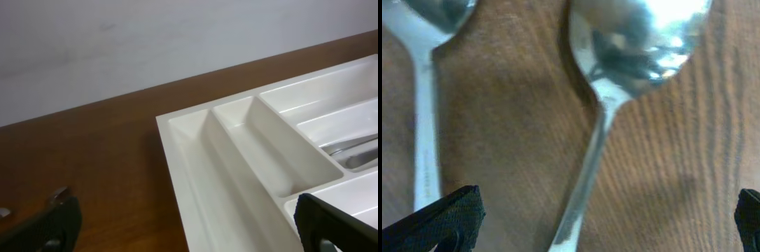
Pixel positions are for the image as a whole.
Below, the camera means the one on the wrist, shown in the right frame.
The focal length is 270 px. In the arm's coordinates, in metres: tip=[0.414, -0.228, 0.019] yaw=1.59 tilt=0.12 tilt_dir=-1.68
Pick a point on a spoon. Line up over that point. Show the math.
Spoon: pixel (643, 12)
Spot straight below the gripper: (613, 157)
Error right in the image ≈ 0.010 m
Error up in the image ≈ 0.062 m
Image right, in the arm's axes = (cos(yaw), sin(yaw)) = (cos(1.59), sin(1.59)) = (-0.019, 1.000)
Image up, in the arm's axes = (-sin(yaw), cos(yaw)) = (-1.000, -0.019)
Move = error right × image right + error up × image up = 0.010 × (-0.019, 1.000) + 0.062 × (-1.000, -0.019) = (-0.062, 0.009) m
Goal = tip + move = (0.414, -0.228) + (-0.062, 0.009) = (0.352, -0.219) m
Length of the move = √((-0.062)² + 0.009²) = 0.063 m
Lined up to begin with (within 0.02 m)? 0.063 ≥ 0.02, so no
